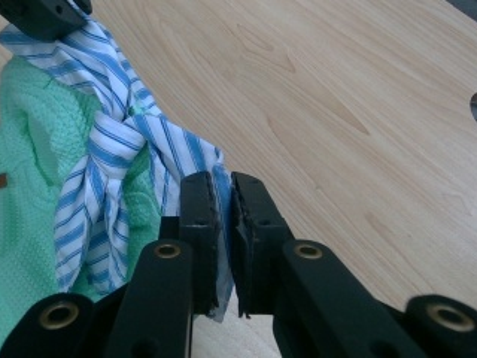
### Quick check: width of the knot located at [117, 143]? Measure in centimeters. Format: JSON
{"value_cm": 1.5}

### Of the two, the knot located at [117, 143] and the blue-striped cloth located at [84, 60], which one is farther back? Format: JSON
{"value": "blue-striped cloth"}

### I want to know how far the knot located at [117, 143] is from the blue-striped cloth located at [84, 60]. Measure in centimeters. Format: JSON
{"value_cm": 4.8}

